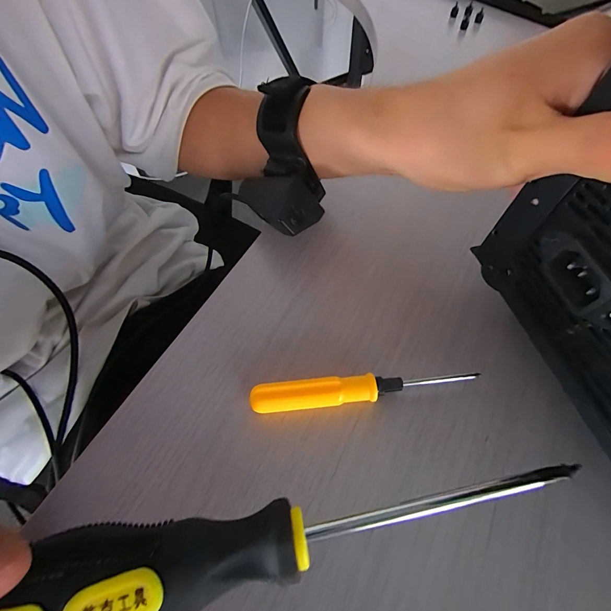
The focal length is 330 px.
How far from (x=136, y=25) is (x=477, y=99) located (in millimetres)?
225

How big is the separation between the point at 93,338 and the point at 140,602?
0.913 ft

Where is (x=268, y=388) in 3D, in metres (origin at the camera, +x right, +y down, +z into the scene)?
(-0.020, 0.045, 0.181)

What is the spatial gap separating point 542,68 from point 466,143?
0.03 m

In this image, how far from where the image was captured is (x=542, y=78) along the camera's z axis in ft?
0.42

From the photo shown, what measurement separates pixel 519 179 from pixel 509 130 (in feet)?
0.07

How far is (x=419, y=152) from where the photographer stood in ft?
0.51

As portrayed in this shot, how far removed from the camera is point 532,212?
16.0 centimetres

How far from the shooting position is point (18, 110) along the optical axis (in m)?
0.19

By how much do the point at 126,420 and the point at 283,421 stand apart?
3.48 inches

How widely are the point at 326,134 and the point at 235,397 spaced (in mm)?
157

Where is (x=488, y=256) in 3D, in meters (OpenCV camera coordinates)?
(0.107, -0.029, 0.195)

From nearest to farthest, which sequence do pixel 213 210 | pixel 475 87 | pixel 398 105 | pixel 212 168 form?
pixel 475 87 < pixel 398 105 < pixel 212 168 < pixel 213 210

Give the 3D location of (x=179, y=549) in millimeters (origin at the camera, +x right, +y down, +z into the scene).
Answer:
(-39, 75, 103)

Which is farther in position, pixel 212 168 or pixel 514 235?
pixel 212 168

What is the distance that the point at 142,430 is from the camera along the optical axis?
0.18m

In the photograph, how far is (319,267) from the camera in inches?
9.38

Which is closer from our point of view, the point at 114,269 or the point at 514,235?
the point at 514,235

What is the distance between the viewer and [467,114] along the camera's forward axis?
140 millimetres

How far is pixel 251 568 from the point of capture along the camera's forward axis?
0.327 ft

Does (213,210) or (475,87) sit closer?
(475,87)

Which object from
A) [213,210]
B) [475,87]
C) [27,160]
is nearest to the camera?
[475,87]

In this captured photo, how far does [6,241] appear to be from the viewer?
256mm
